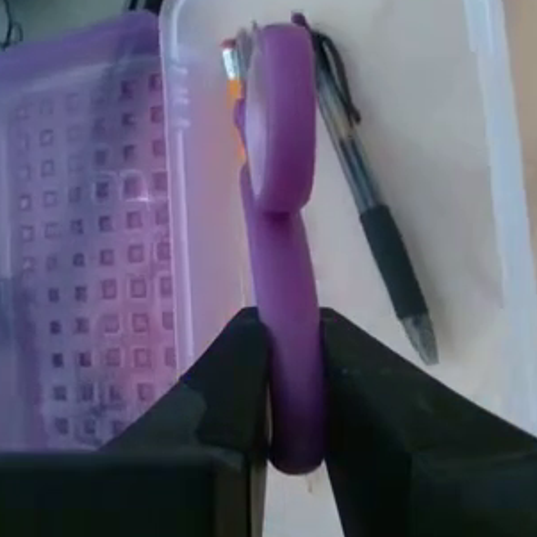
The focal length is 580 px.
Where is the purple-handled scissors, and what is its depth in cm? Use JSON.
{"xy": [272, 59], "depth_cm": 8.8}
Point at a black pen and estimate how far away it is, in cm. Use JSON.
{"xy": [334, 99], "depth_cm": 21.2}
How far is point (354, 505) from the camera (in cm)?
7.8
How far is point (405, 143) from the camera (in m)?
0.198
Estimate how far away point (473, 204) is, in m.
0.182
